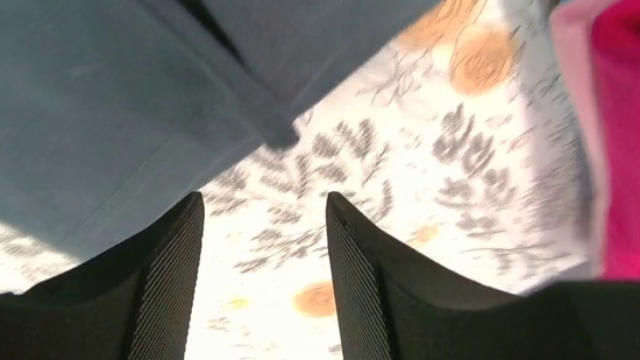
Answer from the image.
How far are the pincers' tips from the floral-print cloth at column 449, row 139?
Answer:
~3.9in
